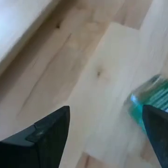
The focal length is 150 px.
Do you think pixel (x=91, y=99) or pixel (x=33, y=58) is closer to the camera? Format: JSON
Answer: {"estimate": "pixel (x=91, y=99)"}
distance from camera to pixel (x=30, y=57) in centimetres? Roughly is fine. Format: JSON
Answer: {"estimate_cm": 21}
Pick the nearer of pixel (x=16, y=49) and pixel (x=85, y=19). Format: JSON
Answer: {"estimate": "pixel (x=16, y=49)"}
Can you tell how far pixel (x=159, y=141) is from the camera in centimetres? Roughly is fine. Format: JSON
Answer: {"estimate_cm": 8}
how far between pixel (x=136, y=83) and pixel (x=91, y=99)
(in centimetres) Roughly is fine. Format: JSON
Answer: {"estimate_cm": 6}
